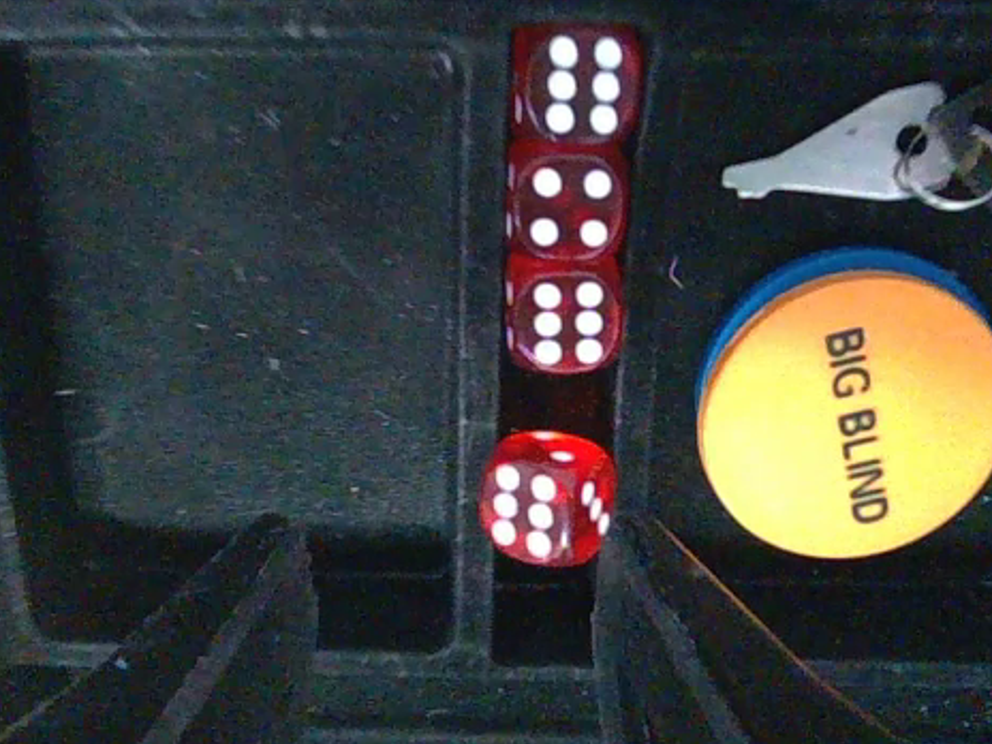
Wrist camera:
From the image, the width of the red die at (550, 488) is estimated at 0.8 inches.
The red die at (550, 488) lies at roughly 4.9 inches from the camera.
